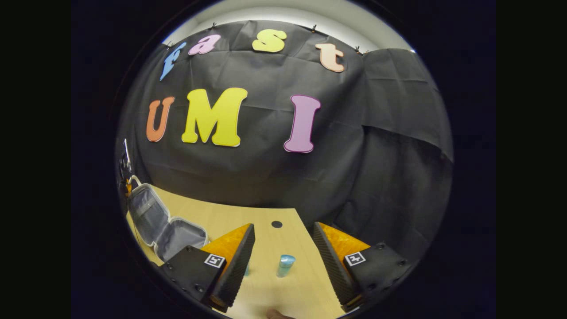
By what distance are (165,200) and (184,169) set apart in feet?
0.809

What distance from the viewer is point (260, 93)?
0.583 meters

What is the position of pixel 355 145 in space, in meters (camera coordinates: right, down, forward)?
(0.454, -0.189, 0.784)

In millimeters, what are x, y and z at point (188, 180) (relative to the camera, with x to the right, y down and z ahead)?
(-488, 42, 664)

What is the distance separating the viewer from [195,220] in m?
0.560

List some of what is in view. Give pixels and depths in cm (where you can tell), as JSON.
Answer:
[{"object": "small blue bottle", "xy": [285, 265], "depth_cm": 31.4}, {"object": "suitcase", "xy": [164, 221]}]

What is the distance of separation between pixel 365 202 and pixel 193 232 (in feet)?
3.063

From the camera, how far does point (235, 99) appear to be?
57.5 cm

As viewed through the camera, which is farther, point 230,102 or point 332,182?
point 332,182

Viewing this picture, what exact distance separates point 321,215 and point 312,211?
91 millimetres

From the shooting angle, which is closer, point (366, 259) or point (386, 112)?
point (366, 259)

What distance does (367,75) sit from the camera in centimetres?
63.2

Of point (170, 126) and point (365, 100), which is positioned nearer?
point (170, 126)

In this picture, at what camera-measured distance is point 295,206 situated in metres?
0.833

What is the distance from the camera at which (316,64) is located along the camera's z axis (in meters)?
0.574

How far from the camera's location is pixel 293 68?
56.4 centimetres

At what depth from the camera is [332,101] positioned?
65.2 centimetres

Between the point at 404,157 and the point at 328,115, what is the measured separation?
49.4cm
